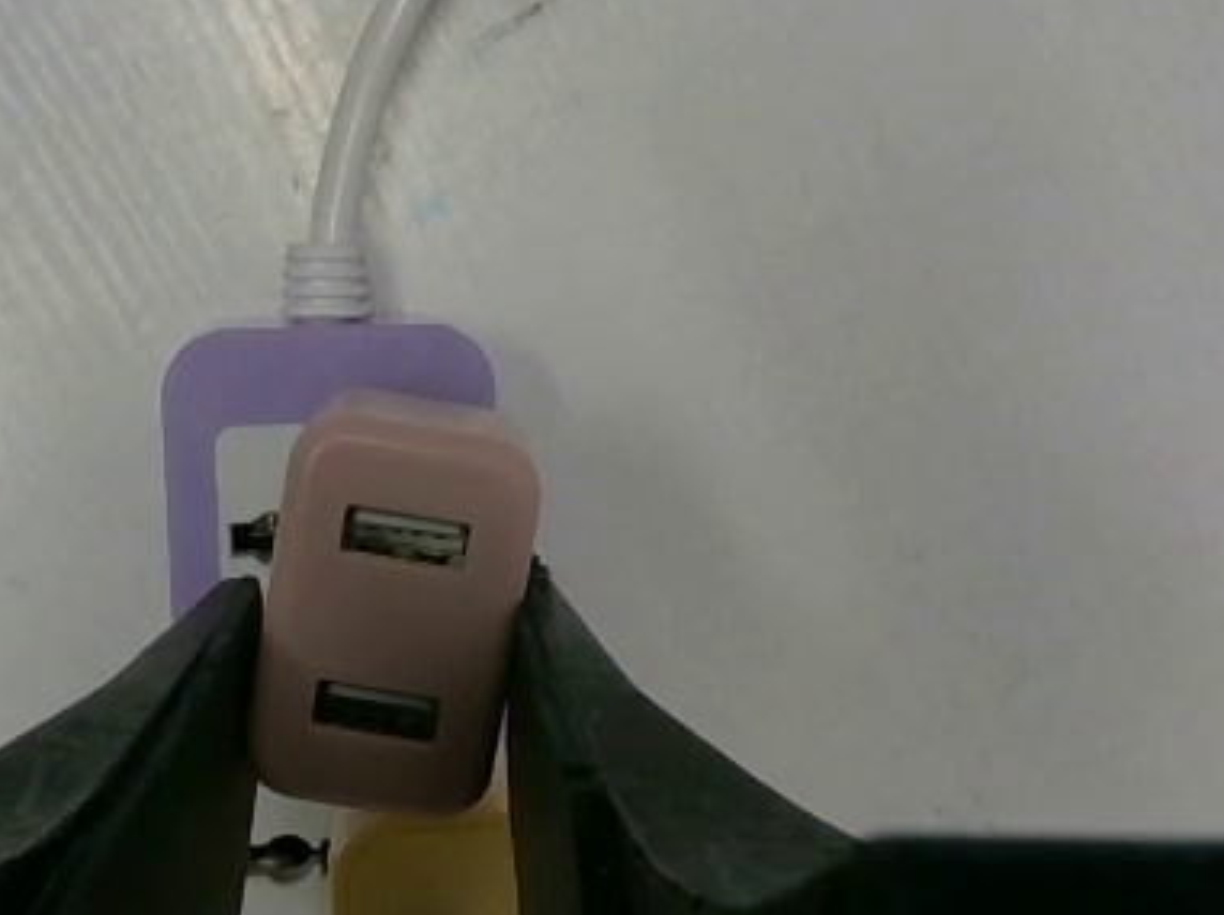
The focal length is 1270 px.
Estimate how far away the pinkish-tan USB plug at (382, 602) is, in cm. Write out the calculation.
Actual size ≈ 2.5 cm
Endpoints: (272, 584), (513, 624)
Apparent size = sqrt((513 - 272)^2 + (624 - 584)^2) = 244 px
Depth = focal length * actual size / apparent size = 1270 * 2.5 / 244 = 13.0 cm
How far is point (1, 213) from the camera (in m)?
0.203
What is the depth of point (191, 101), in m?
0.204
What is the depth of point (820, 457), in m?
0.221
